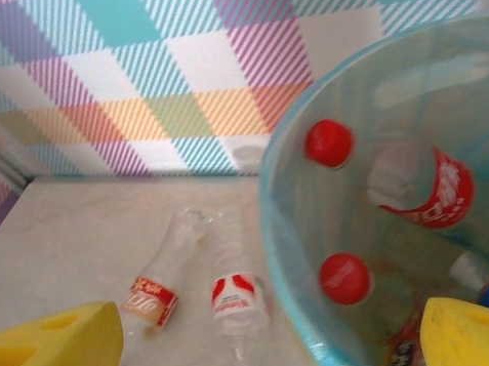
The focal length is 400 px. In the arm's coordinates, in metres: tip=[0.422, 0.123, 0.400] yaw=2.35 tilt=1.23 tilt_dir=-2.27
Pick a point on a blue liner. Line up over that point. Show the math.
Blue liner: at (289, 261)
Going straight down, the gripper lands: below the image
Gap right in the image ≈ -0.013 m
Gap up in the image ≈ 0.065 m
Image right, in the arm's axes = (cos(yaw), sin(yaw)) = (cos(2.35), sin(2.35)) = (-0.703, 0.711)
Image up, in the arm's axes = (-sin(yaw), cos(yaw)) = (-0.711, -0.703)
Move = gap right · image right + gap up · image up = -0.013 · (-0.703, 0.711) + 0.065 · (-0.711, -0.703) = (-0.037, -0.055) m
Goal = tip + move = (0.422, 0.123) + (-0.037, -0.055) = (0.385, 0.068) m
Length of the move = √((-0.037)² + (-0.055)²) = 0.066 m
Lined up to begin with (within 0.02 m)? 0.066 ≥ 0.02, so no
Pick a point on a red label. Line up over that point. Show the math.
Red label: at (450, 193)
Going straight down, the gripper lands: below the image
Gap right in the image ≈ 0.090 m
Gap up in the image ≈ 0.147 m
Image right, in the arm's axes = (cos(yaw), sin(yaw)) = (cos(2.35), sin(2.35)) = (-0.703, 0.711)
Image up, in the arm's axes = (-sin(yaw), cos(yaw)) = (-0.711, -0.703)
Move = gap right · image right + gap up · image up = 0.090 · (-0.703, 0.711) + 0.147 · (-0.711, -0.703) = (-0.168, -0.039) m
Goal = tip + move = (0.422, 0.123) + (-0.168, -0.039) = (0.254, 0.084) m
Length of the move = √((-0.168)² + (-0.039)²) = 0.172 m
Lined up to begin with (within 0.02 m)? 0.172 ≥ 0.02, so no
